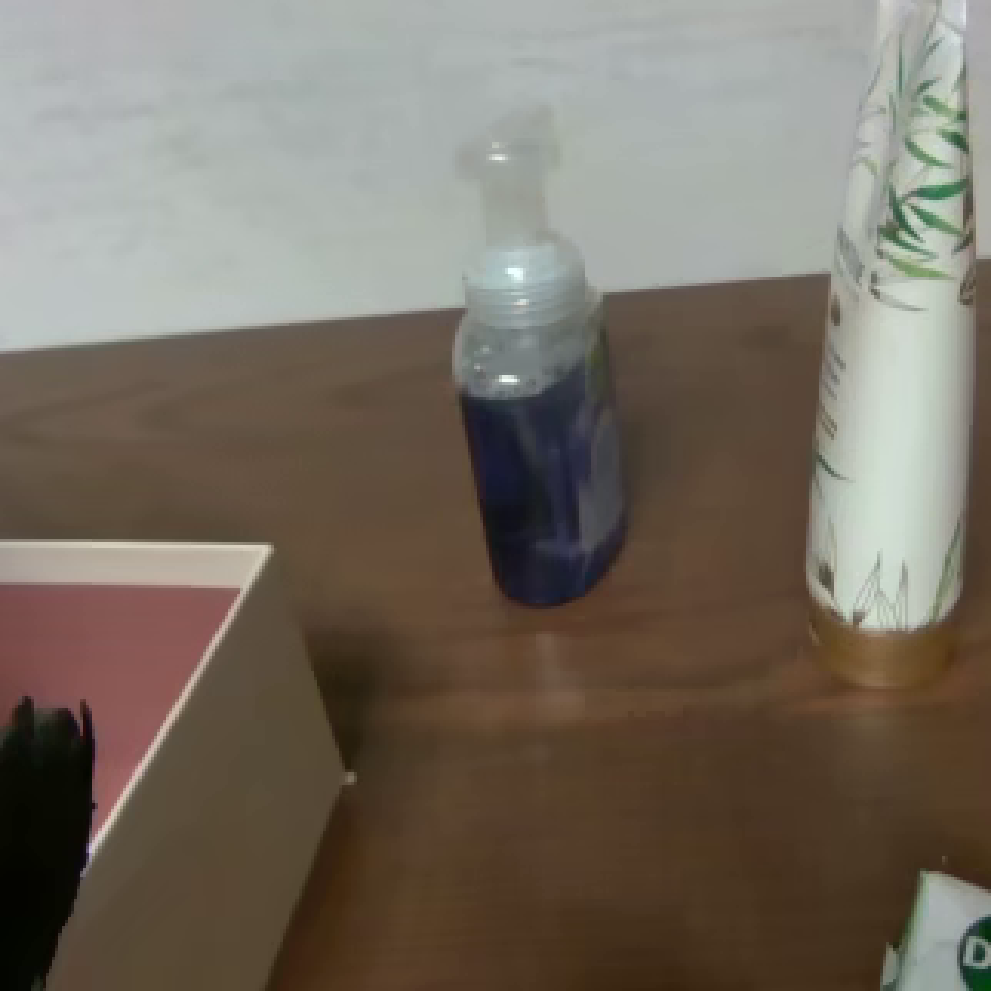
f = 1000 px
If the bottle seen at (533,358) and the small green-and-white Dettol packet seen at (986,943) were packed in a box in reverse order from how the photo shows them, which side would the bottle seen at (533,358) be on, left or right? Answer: right
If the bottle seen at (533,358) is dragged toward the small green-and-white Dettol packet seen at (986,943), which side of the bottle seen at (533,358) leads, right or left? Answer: right
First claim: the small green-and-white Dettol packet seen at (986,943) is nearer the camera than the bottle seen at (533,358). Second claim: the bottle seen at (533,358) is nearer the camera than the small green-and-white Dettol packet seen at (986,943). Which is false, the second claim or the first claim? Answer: the second claim
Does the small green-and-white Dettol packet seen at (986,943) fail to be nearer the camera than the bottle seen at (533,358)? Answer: no
